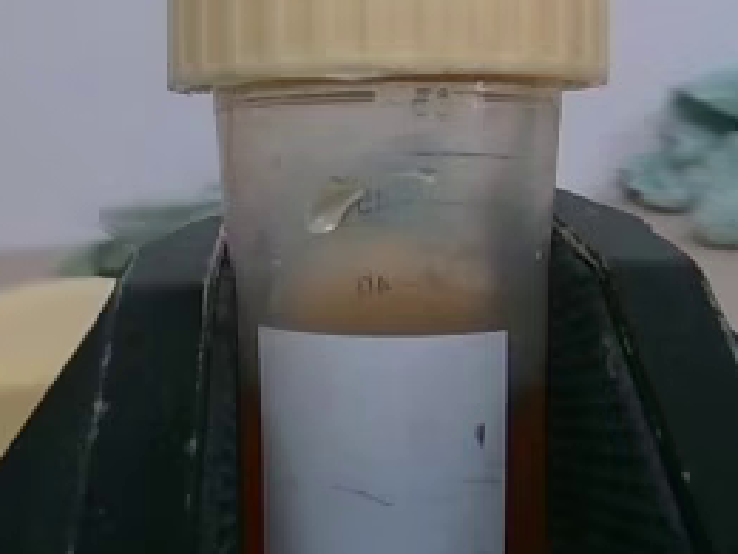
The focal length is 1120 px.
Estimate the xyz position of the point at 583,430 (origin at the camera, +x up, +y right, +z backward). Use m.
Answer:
(-0.010, 0.014, -0.079)

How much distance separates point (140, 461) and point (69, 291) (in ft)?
0.277

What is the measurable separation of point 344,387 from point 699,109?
1.648ft

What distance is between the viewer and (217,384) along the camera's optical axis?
0.242ft

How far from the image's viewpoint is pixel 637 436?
0.069 metres

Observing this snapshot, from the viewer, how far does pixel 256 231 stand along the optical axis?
0.081 metres

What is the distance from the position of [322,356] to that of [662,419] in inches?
0.89

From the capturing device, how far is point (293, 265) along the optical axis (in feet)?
0.259

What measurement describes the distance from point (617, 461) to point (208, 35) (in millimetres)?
39

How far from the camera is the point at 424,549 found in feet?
0.258

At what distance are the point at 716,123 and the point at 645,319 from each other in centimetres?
49.6

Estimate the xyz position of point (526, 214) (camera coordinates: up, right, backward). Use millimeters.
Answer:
(5, 11, -81)

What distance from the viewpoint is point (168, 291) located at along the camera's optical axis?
7.9 cm

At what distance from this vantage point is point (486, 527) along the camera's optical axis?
81 millimetres

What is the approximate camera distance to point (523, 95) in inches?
3.10

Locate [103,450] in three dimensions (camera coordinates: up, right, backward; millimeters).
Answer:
(-10, -16, -66)

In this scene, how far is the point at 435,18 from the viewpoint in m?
0.073
